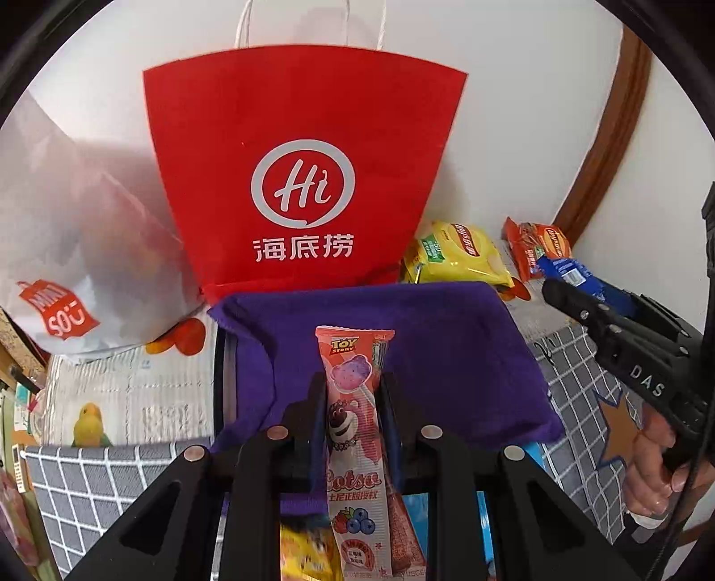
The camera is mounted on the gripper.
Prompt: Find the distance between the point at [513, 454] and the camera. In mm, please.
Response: Roughly 61 millimetres from the viewpoint.

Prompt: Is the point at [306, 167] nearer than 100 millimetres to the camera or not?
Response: no

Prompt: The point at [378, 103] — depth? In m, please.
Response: That's 0.151 metres.

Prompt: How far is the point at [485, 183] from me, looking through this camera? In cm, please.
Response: I'd estimate 38.2 centimetres.

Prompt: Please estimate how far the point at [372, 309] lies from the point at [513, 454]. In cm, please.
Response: It's about 25.7 centimetres.

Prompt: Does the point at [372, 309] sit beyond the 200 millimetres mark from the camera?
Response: yes

